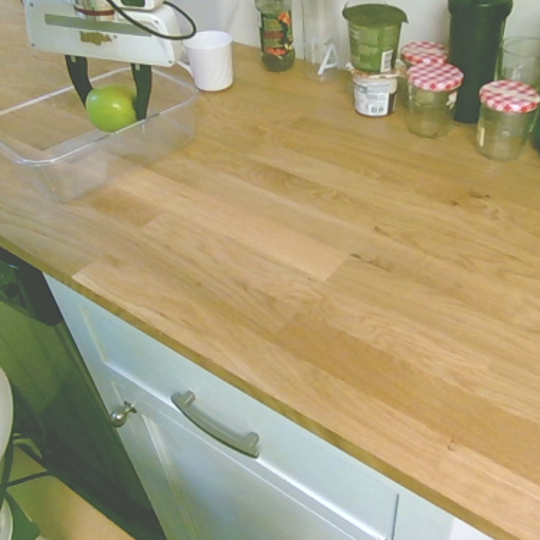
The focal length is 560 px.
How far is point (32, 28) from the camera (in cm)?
74.7
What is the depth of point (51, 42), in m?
0.76
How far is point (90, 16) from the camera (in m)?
0.72
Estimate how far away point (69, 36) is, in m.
0.75
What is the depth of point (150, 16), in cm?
71.5
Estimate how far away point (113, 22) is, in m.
0.73
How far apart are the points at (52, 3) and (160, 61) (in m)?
0.15
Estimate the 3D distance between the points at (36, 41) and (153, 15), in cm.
17.7
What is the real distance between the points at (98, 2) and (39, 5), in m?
0.10
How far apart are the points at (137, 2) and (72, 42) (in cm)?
12.4
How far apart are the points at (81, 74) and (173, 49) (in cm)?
14.7
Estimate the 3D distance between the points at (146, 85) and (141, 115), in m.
0.05
